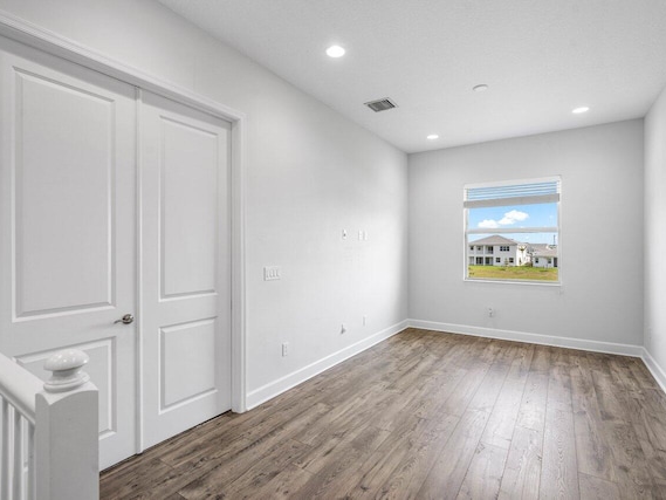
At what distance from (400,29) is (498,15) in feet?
2.11

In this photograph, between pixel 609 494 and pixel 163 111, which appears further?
pixel 163 111

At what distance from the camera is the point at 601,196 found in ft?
15.1

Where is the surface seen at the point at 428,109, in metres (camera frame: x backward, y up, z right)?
(-4.08, 1.56, 1.06)

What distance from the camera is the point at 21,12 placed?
5.78 feet

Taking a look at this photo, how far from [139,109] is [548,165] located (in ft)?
15.9

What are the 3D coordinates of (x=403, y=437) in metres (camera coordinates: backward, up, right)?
(-2.57, -1.31, 0.49)

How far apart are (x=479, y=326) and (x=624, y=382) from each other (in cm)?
196

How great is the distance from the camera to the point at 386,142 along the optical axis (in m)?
5.32

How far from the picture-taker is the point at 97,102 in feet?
6.90

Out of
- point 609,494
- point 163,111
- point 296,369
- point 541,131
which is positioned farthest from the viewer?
point 541,131

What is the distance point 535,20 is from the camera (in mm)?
2513

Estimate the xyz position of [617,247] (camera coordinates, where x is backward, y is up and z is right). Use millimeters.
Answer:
(-4521, 28, 3496)

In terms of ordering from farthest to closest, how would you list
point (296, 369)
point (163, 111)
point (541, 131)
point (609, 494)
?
1. point (541, 131)
2. point (296, 369)
3. point (163, 111)
4. point (609, 494)

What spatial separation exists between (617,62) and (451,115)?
5.13 feet

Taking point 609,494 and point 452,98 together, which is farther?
point 452,98

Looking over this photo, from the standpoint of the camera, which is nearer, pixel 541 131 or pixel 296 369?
pixel 296 369

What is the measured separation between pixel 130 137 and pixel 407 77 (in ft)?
7.82

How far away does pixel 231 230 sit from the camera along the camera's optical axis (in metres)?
2.91

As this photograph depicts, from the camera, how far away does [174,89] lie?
7.97 ft

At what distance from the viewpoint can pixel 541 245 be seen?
508 centimetres

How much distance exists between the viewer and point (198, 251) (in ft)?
8.77

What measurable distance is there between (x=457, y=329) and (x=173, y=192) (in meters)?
4.56
